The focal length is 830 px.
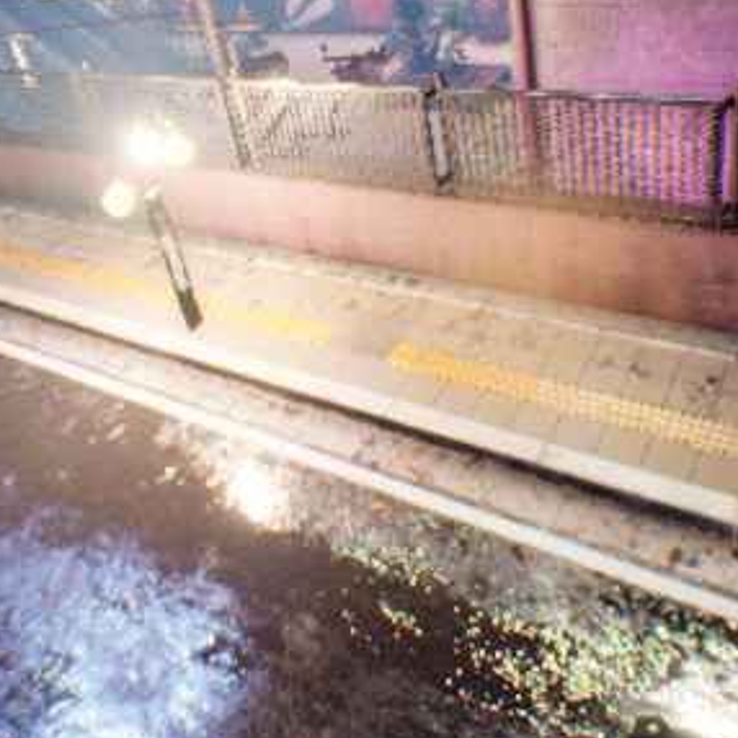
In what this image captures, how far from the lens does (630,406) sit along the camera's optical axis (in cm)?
721

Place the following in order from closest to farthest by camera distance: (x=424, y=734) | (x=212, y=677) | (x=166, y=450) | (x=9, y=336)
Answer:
(x=424, y=734)
(x=212, y=677)
(x=166, y=450)
(x=9, y=336)

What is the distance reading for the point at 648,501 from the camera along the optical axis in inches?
259

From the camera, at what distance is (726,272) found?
23.7 ft

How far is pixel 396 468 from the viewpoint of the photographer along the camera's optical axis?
24.2 ft

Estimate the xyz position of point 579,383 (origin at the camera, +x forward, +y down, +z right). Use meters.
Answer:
(7.49, 0.04, 1.77)

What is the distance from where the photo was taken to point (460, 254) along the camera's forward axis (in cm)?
853

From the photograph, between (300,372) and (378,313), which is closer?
(300,372)

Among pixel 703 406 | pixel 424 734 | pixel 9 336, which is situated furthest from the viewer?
pixel 9 336

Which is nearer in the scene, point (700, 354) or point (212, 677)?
point (212, 677)

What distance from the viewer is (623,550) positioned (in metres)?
6.48

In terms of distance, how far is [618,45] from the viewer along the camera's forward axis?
312 inches

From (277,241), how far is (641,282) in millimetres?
4193

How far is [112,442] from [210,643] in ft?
8.28

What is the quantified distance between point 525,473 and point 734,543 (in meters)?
1.50

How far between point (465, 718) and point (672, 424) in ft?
9.08

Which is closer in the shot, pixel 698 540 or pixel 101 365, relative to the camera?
pixel 698 540

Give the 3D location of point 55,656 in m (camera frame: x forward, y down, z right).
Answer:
(6.52, 2.06, -2.36)

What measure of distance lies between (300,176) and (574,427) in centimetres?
391

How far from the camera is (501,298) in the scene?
27.9ft

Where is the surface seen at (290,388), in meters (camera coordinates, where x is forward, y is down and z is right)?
(8.06, 0.13, -0.78)

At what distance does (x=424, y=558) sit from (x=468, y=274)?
3141 mm

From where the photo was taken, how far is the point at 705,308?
24.8 feet
